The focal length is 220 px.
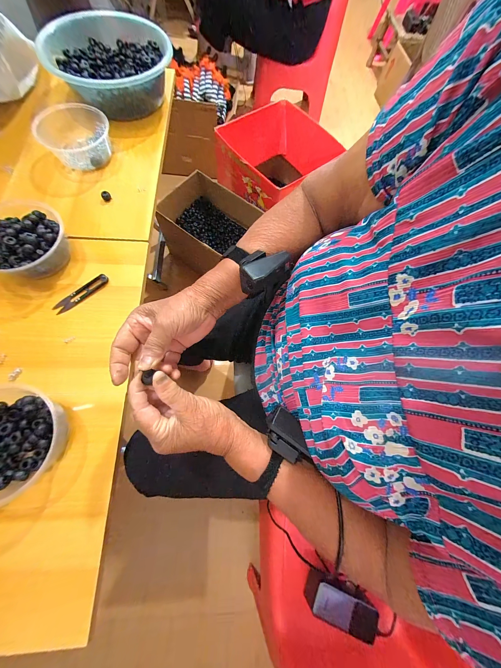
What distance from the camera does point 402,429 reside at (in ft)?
0.496

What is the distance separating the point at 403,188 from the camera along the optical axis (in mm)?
160

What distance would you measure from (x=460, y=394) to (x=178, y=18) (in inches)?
96.47

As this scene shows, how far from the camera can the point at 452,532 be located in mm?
128

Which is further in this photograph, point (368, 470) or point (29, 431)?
point (29, 431)

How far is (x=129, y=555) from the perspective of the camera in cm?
73.9

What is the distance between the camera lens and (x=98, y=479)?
12.54 inches

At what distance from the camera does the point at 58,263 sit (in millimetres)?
410

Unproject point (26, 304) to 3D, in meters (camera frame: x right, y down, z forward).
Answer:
(-0.395, -0.051, 0.386)

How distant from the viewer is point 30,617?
266mm

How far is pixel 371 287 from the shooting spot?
0.174 metres

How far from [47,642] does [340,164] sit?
2.115ft

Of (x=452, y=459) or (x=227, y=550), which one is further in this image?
(x=227, y=550)

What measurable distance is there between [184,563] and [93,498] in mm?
750

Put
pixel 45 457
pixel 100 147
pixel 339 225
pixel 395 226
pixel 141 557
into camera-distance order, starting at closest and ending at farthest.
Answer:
pixel 395 226
pixel 339 225
pixel 45 457
pixel 100 147
pixel 141 557

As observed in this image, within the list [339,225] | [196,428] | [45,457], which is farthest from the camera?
[45,457]

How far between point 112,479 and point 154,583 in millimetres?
708

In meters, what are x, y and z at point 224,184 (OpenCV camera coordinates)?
(-0.107, -0.620, 0.909)

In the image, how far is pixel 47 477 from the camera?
0.311 meters

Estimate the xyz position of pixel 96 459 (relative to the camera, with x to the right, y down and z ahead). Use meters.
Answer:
(-0.230, 0.187, 0.326)

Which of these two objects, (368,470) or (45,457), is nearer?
(368,470)

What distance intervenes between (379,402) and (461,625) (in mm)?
150

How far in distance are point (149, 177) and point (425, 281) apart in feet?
2.889
